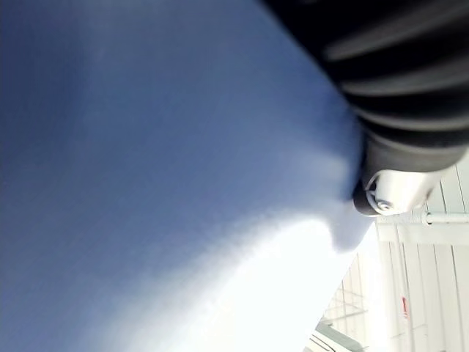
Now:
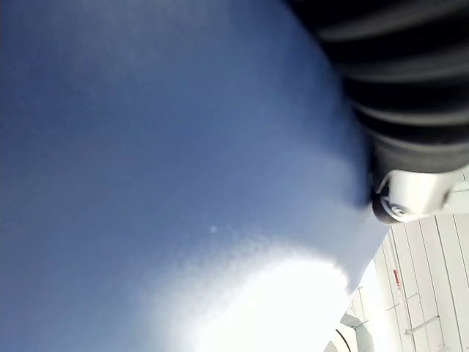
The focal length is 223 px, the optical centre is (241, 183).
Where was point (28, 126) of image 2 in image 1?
out of view
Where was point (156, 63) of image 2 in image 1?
out of view
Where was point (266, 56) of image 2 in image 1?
out of view
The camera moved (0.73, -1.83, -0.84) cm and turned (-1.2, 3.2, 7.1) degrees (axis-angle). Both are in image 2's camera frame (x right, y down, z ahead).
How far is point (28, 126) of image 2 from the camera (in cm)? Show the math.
Match in image 1: out of view, so can't triangulate
Depth: about 3.2 cm
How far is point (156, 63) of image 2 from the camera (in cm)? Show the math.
Match in image 1: out of view, so can't triangulate
Depth: about 4.1 cm
